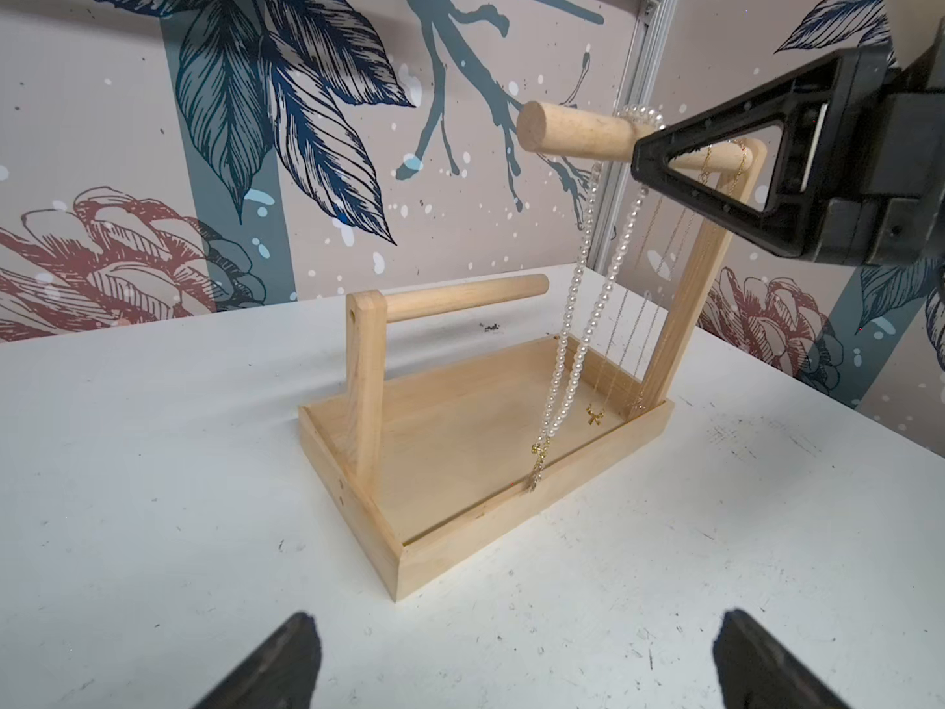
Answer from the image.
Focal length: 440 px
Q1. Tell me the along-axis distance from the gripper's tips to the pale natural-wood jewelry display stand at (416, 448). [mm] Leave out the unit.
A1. 239

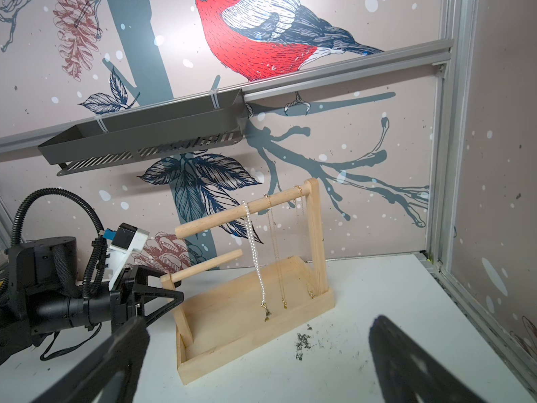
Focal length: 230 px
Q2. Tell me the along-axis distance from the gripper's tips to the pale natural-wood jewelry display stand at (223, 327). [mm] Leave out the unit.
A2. 240

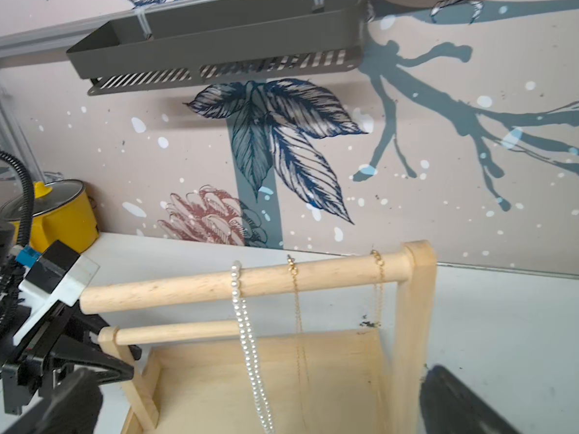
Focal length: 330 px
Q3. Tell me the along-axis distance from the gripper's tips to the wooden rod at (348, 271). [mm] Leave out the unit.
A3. 102

